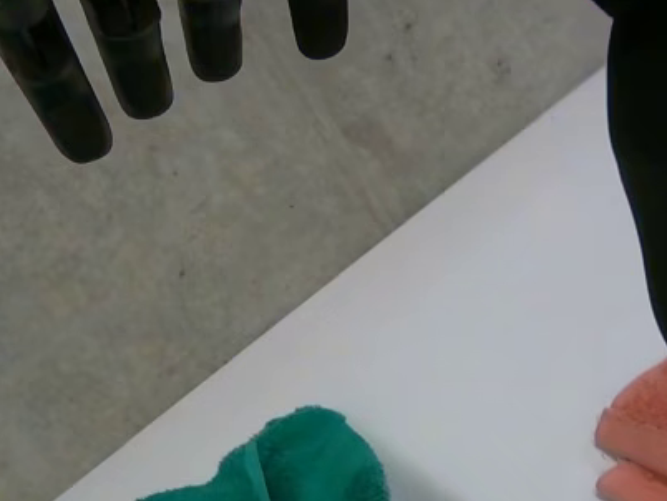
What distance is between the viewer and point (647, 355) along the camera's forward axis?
0.301 m

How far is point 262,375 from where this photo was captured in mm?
576

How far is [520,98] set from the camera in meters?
0.765

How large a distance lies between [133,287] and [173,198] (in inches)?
3.72

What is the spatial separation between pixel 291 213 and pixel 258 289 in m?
0.086

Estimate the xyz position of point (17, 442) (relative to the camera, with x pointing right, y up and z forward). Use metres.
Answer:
(-0.297, -0.181, 0.599)

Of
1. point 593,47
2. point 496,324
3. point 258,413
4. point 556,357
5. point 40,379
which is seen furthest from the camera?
point 593,47

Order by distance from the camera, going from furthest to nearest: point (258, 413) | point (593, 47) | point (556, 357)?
point (593, 47), point (258, 413), point (556, 357)

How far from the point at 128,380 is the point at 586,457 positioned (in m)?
0.477

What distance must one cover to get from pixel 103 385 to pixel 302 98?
0.346 meters

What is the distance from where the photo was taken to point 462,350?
403 millimetres

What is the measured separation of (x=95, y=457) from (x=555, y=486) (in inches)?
19.52

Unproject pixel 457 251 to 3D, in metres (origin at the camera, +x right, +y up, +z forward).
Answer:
(0.105, -0.002, 0.554)

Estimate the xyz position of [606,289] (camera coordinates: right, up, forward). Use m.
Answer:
(0.155, -0.023, 0.368)

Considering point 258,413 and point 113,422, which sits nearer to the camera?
point 258,413

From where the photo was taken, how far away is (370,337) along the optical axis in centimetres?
50.5

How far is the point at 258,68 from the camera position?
0.658 metres

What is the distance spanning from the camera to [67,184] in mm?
603

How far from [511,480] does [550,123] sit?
0.528 metres

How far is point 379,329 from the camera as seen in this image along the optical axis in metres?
0.507

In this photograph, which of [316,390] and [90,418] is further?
[90,418]

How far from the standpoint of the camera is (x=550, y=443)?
0.288 meters

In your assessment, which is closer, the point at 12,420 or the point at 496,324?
the point at 496,324
